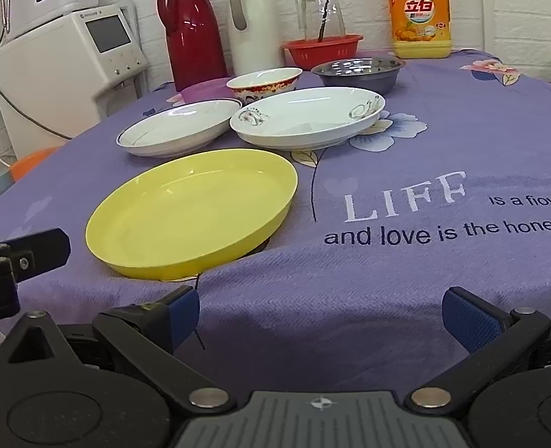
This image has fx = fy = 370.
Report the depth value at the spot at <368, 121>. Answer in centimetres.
About 35.6 centimetres.
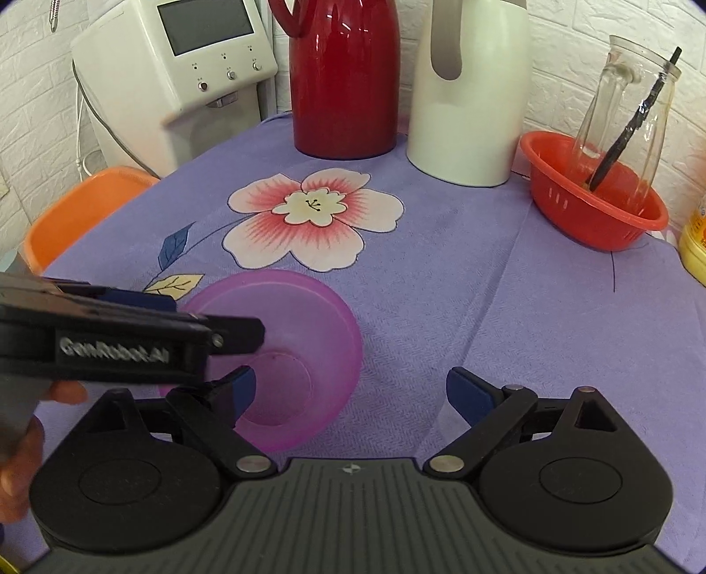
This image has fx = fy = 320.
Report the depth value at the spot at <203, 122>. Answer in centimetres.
About 46.6 centimetres.
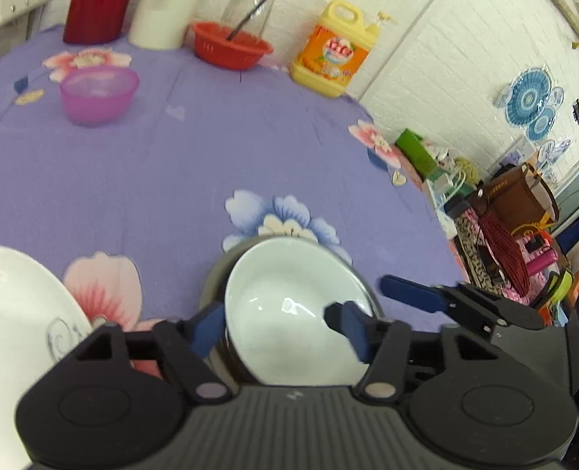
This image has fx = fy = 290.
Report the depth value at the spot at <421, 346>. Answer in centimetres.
About 8.5 centimetres.
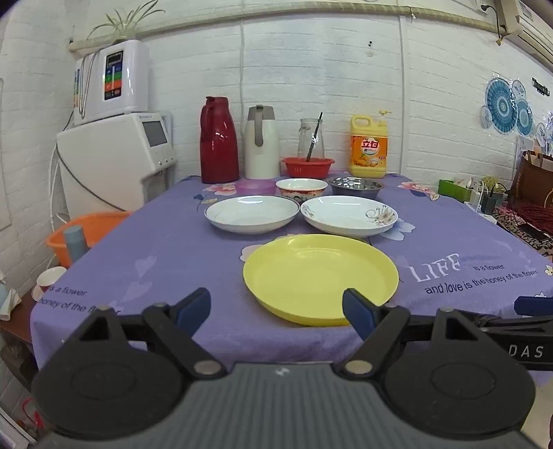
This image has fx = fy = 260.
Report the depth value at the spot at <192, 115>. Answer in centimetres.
About 90.1 centimetres.
